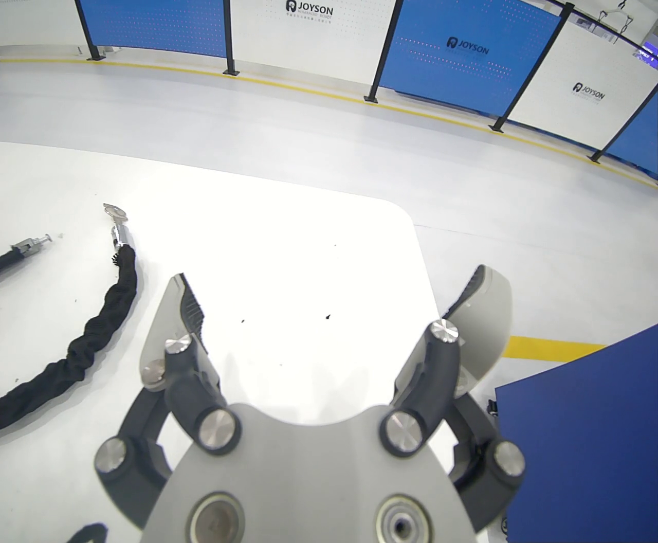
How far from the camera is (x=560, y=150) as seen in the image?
8.492 feet

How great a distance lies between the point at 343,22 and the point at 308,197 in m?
2.546

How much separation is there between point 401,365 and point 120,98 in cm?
258.6

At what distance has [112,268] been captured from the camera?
10.87 inches

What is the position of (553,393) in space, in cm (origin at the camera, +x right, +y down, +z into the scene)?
(62.6, 33.6, 59.5)

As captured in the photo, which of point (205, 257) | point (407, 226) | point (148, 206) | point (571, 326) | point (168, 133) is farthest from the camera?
point (168, 133)

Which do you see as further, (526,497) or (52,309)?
(526,497)

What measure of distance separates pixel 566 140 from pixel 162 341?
440.4cm

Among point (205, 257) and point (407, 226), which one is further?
point (407, 226)

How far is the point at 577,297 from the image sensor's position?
1242mm

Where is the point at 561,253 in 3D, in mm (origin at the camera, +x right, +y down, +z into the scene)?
(1554, -82, 1451)

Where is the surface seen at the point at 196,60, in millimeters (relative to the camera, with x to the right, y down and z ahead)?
(-1176, -2006, 2279)

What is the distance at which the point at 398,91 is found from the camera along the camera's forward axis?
2388 millimetres

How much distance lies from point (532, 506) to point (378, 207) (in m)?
0.807

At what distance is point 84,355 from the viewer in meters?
0.206

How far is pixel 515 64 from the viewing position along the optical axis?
2081 mm

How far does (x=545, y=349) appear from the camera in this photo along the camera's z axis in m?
1.033

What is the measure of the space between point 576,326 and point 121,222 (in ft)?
5.884

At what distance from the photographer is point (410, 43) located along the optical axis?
2064 mm

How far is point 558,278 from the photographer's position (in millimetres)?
1308

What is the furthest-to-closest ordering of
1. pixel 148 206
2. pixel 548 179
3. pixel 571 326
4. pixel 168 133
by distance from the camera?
pixel 548 179
pixel 168 133
pixel 571 326
pixel 148 206

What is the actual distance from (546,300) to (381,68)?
236.3cm
